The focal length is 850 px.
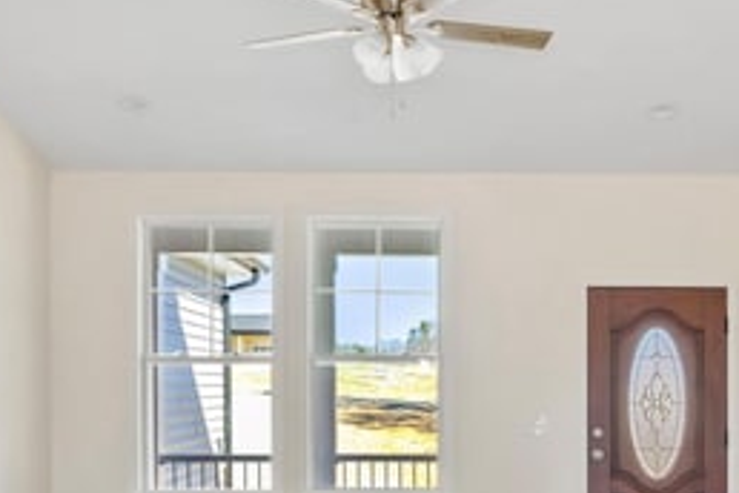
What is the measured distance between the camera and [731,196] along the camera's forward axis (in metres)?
5.58

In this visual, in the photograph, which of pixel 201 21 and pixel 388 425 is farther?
pixel 388 425

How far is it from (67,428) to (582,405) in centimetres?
338

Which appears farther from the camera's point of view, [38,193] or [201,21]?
[38,193]

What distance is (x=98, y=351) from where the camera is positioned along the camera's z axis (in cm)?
575

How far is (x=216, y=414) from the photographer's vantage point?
5.79m

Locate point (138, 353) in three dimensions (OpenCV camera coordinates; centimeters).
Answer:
(-149, 74, 575)

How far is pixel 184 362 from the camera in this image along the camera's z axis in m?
5.81

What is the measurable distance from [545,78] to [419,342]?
1955 mm

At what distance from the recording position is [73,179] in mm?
5975

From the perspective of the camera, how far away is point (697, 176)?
220 inches

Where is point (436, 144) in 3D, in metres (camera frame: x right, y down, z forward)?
(0.44, -0.60, 5.39)

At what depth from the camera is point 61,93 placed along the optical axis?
5.08m

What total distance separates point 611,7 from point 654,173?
1.77 meters

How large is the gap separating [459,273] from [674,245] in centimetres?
145

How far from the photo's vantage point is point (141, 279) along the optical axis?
19.1ft

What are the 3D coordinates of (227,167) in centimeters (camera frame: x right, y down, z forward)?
(-89, -47, 583)

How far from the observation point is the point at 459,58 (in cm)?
461

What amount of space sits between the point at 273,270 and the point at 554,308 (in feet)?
6.19

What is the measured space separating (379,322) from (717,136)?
2444 mm
